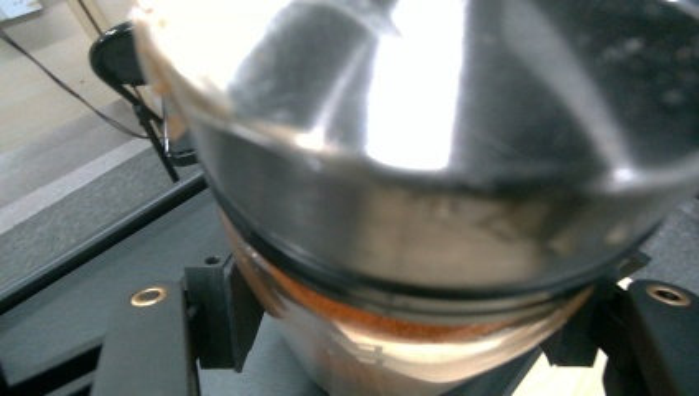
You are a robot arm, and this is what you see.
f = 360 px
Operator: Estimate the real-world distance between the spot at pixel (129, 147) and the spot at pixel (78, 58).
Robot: Estimated: 46 centimetres.
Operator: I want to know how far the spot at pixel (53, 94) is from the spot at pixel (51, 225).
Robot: My estimate is 64 centimetres.
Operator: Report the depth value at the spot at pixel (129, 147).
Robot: I'd estimate 182 centimetres.
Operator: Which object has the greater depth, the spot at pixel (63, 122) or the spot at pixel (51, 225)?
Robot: Looks like the spot at pixel (63, 122).
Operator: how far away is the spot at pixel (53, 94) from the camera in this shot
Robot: The camera is 170 centimetres from the spot at pixel (53, 94).
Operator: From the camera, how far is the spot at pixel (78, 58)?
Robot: Looks like 169 centimetres.
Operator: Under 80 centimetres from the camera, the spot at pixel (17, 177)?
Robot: no
